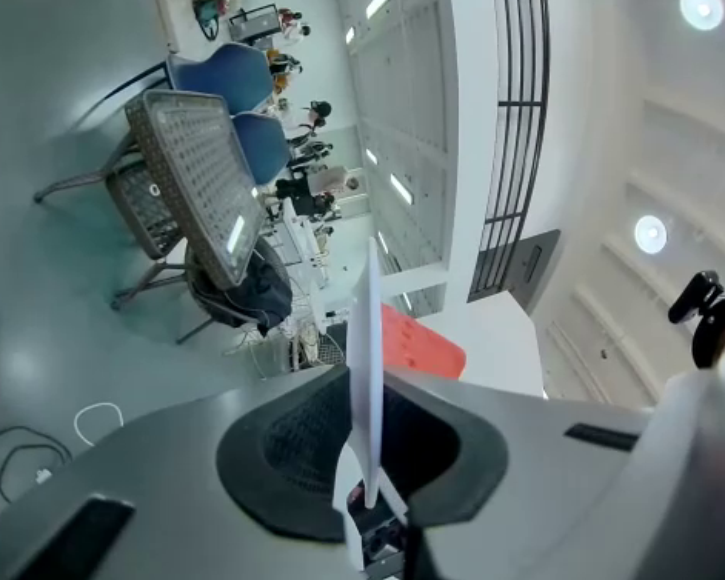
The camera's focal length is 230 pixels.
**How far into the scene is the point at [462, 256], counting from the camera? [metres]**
It's roughly 3.043 metres from the lens.

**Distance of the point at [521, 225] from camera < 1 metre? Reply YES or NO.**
NO.

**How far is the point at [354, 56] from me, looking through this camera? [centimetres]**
Looks like 408.9 centimetres.

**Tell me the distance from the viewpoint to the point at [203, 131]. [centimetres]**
I'd say 57.8 centimetres.

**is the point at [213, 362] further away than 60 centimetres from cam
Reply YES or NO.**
YES.

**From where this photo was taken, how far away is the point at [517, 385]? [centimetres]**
Roughly 303.6 centimetres.

